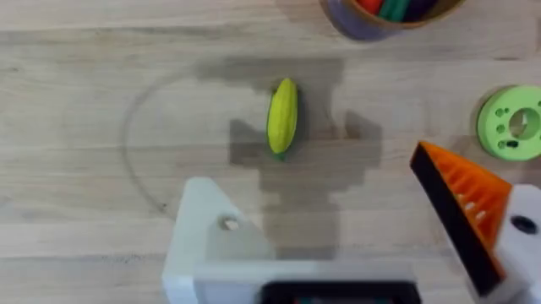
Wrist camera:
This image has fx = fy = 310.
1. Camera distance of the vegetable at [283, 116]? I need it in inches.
14.0 in
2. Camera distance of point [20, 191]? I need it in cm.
38.7 cm
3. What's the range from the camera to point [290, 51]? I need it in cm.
38.2 cm
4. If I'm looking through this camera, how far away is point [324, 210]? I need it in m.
0.393 m
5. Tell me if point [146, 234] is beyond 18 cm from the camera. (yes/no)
Yes
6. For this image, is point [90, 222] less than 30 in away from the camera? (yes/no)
Yes
